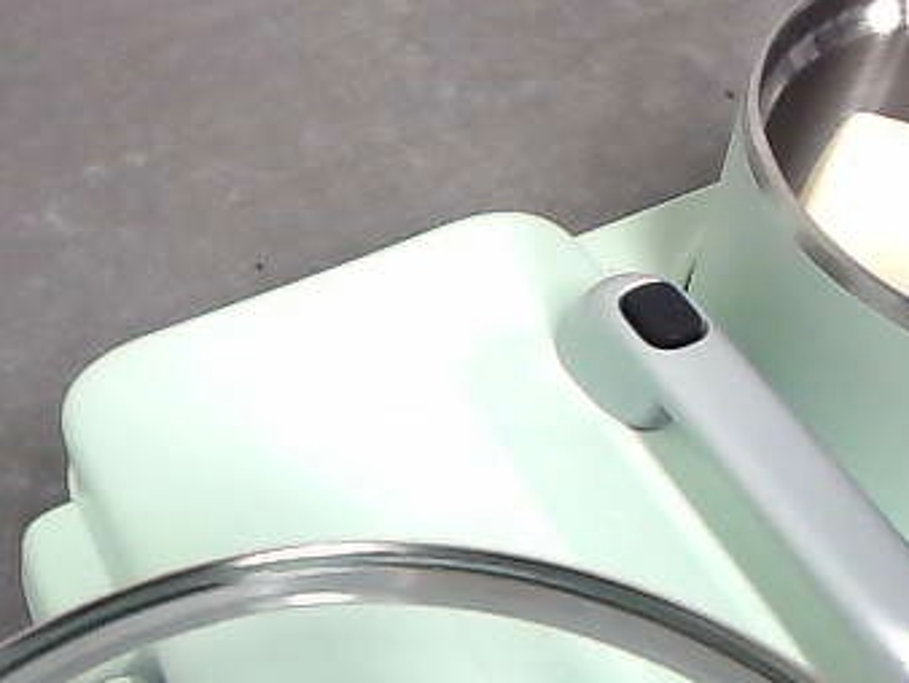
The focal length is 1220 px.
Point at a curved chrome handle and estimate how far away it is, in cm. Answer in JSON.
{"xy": [864, 609], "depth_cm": 25.9}
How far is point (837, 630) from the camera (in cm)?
26.6
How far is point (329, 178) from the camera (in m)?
0.509
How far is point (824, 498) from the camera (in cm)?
27.0
